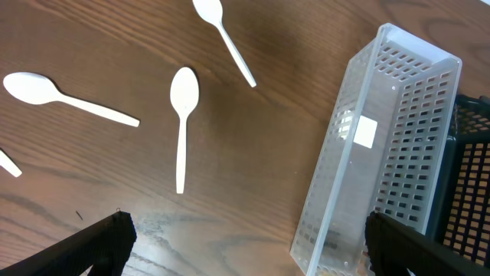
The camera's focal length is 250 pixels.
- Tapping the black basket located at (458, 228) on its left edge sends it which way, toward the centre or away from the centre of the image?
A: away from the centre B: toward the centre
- A
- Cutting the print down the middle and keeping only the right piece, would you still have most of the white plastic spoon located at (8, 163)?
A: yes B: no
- B
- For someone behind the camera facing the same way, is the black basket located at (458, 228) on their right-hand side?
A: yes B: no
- A
